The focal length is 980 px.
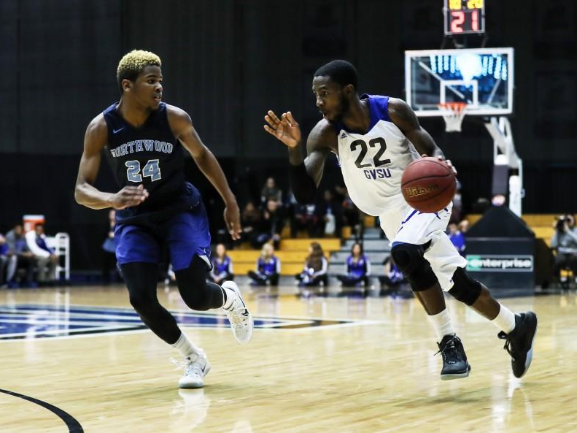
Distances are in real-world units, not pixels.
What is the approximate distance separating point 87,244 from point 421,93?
31.7 feet

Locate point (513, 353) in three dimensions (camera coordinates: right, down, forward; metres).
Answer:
(1.28, 0.78, 5.63)

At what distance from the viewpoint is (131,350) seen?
7.57 m

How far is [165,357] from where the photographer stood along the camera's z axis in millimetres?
7099

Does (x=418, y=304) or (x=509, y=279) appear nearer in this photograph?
(x=418, y=304)

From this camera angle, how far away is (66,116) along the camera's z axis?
926 inches

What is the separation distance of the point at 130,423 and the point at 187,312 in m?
7.84

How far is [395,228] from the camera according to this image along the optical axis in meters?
5.74

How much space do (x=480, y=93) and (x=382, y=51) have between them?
7.00 m

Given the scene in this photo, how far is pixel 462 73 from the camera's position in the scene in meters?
17.7

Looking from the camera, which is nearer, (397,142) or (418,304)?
(397,142)

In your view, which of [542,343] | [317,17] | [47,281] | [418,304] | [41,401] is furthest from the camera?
[317,17]

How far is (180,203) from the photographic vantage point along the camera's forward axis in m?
5.59

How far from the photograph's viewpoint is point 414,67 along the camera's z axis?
18.2 metres

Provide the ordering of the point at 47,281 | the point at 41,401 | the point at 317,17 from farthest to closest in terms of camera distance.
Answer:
1. the point at 317,17
2. the point at 47,281
3. the point at 41,401

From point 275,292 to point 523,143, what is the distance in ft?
31.2

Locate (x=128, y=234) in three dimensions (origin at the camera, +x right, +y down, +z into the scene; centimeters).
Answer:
(-91, 10, 551)

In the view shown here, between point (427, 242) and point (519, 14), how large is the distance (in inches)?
778

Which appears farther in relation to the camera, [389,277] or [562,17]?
[562,17]

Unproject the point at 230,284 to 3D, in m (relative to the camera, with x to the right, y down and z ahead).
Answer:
(-0.36, 0.42, 6.04)

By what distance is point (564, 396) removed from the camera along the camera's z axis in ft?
16.7

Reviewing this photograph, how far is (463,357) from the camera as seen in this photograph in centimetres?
550

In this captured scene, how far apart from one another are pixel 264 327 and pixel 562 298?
7.13m
